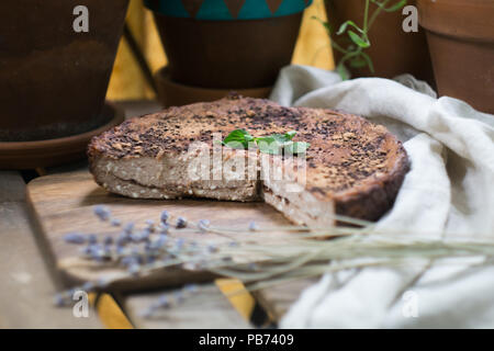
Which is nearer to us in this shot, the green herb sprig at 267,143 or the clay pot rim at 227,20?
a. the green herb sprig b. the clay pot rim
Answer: a
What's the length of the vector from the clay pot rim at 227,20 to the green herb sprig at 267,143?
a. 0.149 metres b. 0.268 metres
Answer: a
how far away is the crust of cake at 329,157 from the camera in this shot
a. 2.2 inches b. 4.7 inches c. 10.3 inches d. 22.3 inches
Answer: d
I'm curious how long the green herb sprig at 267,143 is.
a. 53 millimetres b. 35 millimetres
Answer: a
